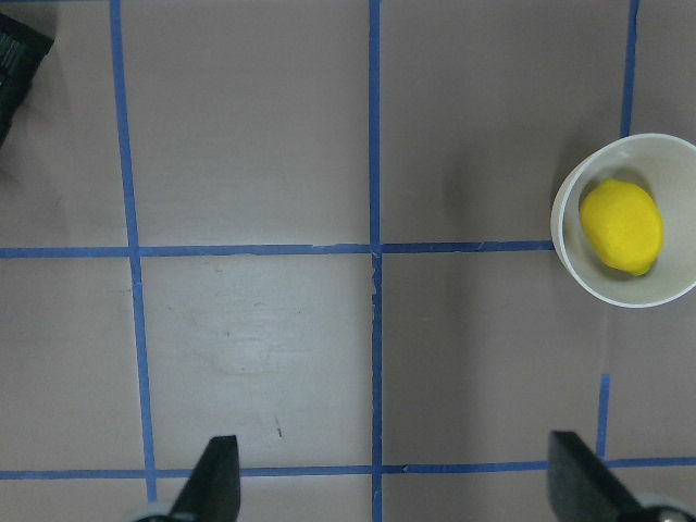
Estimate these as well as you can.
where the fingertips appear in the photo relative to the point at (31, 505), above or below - Above.
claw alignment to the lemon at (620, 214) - Right by 226 millimeters, up by 69 millimeters.
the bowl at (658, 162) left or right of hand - Right.
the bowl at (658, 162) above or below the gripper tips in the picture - Above.
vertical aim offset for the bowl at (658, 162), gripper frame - Up by 117 millimeters.
